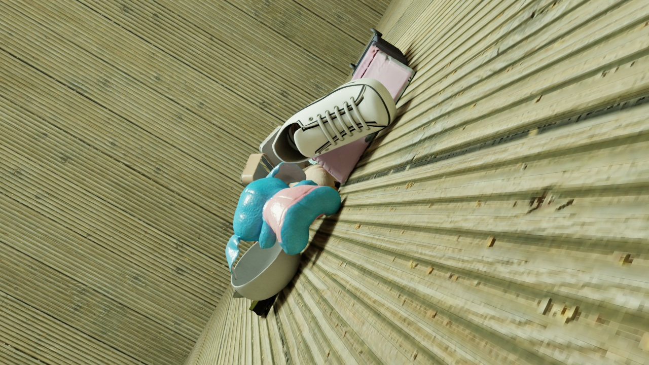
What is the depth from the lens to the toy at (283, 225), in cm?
76.7
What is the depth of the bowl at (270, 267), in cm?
81.6
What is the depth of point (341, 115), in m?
0.704
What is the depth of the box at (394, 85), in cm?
84.0
